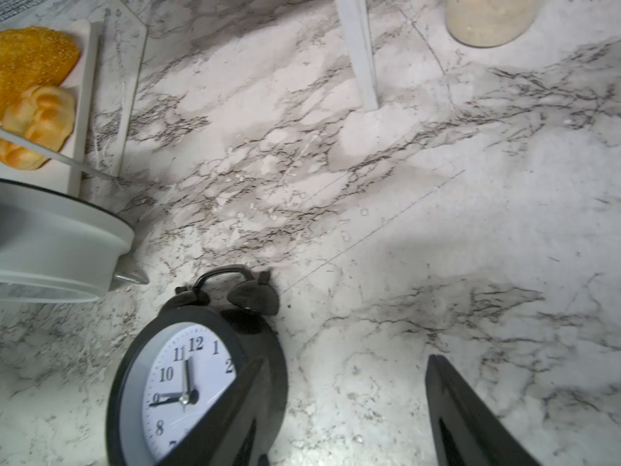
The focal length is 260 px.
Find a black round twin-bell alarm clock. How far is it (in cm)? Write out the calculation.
Pixel: (197, 402)
Edge pixels: (119, 365), (285, 365)
Apparent span = 285 - 119 = 166 px
True span ≈ 11.4 cm
Depth = focal length × true span / apparent span = 260 × 11.4 / 166 = 17.9 cm
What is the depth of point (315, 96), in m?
0.243
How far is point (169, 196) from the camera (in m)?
0.257
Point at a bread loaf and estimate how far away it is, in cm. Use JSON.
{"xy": [39, 117], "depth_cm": 30.5}
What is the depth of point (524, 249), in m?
0.165
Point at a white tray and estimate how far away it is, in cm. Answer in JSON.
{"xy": [55, 177], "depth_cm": 30.9}
